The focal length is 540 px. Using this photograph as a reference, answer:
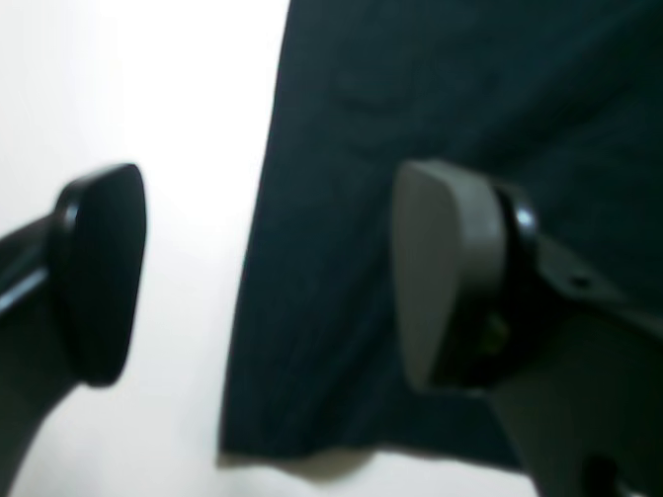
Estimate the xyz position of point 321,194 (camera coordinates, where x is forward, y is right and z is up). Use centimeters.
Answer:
(22.7, -0.5, 2.3)

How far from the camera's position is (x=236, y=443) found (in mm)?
197

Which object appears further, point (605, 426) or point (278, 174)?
point (278, 174)

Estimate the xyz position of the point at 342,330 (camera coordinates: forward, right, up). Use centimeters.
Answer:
(21.4, 0.4, -3.2)

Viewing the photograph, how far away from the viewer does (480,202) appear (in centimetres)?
8.5

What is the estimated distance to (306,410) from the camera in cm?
20.5

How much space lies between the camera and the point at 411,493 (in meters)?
0.209

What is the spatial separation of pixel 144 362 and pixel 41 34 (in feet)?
0.468

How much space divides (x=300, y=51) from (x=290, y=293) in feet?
0.362

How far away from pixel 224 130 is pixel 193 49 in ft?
0.132

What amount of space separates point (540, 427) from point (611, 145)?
0.221 meters

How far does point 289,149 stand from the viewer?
227 mm

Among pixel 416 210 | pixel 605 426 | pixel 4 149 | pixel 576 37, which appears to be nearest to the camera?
pixel 605 426

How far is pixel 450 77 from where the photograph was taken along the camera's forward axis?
0.256 meters

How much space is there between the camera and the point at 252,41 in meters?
0.233

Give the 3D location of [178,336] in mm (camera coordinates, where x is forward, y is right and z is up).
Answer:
(200, -58, -33)

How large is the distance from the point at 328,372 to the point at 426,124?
119mm

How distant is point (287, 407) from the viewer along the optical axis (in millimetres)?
203

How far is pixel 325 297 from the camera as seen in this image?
21.6 cm

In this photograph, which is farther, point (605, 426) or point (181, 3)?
point (181, 3)

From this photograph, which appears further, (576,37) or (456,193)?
(576,37)

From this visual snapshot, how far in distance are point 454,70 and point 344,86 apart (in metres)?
0.055

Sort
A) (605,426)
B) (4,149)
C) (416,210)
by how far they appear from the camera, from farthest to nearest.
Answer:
(4,149) > (416,210) > (605,426)
